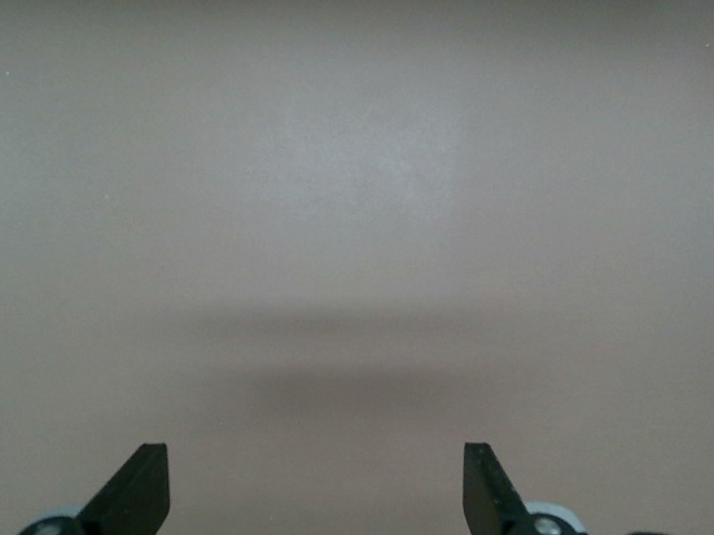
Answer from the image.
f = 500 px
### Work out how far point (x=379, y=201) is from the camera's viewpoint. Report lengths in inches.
21.6

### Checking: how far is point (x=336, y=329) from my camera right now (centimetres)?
56.1

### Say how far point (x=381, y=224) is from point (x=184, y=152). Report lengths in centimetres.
23.0

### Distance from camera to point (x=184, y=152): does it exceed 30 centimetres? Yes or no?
Yes

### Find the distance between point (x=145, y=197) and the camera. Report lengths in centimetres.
54.8

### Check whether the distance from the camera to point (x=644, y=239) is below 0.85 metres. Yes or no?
Yes

